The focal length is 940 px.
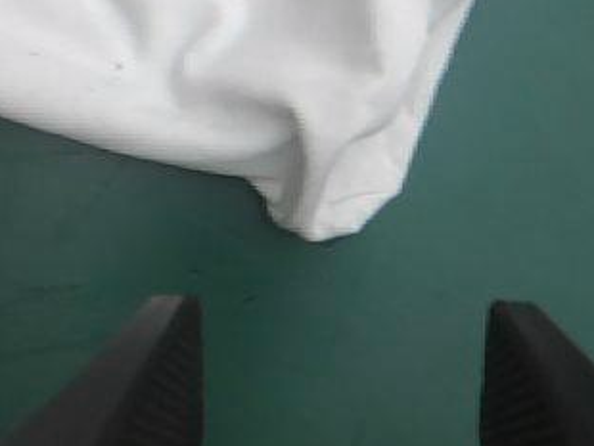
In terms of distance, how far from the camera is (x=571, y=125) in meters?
0.322

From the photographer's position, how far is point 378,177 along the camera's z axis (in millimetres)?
310

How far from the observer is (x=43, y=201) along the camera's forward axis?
0.999 ft

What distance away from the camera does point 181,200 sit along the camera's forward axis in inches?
12.18

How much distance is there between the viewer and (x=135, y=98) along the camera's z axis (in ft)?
0.967

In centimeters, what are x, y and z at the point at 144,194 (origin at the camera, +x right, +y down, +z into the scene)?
(-4.9, -0.9, 30.8)

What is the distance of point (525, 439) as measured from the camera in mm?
102

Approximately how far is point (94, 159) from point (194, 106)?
38 mm

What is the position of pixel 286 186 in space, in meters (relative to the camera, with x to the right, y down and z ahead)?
(-0.003, -0.011, 0.290)

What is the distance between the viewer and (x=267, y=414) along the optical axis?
0.318 m

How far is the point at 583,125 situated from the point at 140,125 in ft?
0.493

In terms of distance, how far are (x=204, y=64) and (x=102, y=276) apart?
76 millimetres

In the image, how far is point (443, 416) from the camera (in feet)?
1.062

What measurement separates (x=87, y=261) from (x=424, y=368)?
0.116m

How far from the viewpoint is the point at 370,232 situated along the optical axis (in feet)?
1.042

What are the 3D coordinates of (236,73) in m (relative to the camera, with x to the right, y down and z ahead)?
(-0.019, -0.046, 0.287)

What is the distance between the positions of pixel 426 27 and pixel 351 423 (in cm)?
13.4
